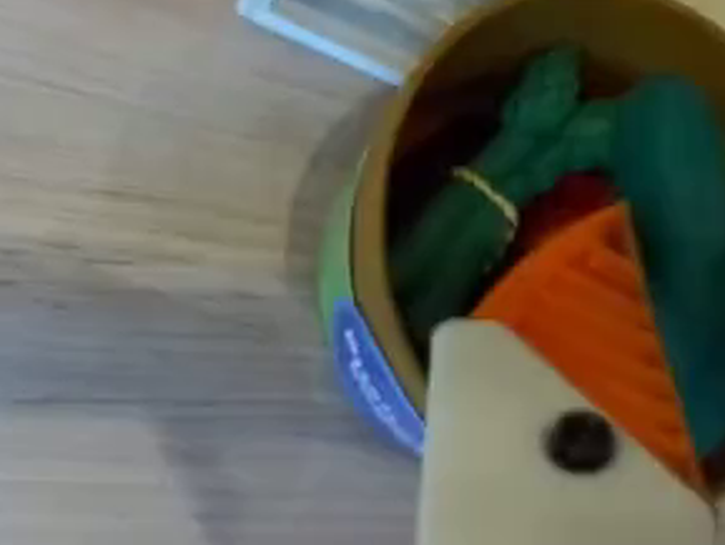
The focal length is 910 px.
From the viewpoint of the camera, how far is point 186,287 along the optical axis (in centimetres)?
29.8

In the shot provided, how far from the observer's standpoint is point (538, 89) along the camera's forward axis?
273 mm

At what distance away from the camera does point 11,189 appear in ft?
0.953

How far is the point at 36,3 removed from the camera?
308 millimetres

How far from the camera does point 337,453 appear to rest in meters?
0.297

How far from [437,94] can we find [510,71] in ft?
0.109

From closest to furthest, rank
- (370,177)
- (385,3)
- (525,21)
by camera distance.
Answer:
(370,177), (525,21), (385,3)

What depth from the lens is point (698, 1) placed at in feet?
1.075

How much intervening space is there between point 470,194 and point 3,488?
0.151 m

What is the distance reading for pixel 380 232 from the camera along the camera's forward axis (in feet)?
0.693

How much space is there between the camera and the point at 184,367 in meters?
0.291

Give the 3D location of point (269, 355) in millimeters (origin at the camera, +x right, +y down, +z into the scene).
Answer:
(-29, 26, 299)

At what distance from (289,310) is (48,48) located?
4.43 inches

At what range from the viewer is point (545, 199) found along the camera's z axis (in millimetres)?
267

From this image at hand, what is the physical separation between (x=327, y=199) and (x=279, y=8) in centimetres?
6.6

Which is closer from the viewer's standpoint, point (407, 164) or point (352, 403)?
point (407, 164)

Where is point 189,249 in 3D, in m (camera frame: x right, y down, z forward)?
(-0.054, -0.007, 0.301)

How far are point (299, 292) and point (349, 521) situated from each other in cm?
7.5

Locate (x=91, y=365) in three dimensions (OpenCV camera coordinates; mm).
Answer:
(-78, 27, 283)

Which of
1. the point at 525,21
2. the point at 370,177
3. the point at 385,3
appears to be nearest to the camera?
the point at 370,177

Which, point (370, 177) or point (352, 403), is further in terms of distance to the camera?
point (352, 403)

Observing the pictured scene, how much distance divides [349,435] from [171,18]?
153 millimetres

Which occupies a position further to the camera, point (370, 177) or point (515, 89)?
point (515, 89)
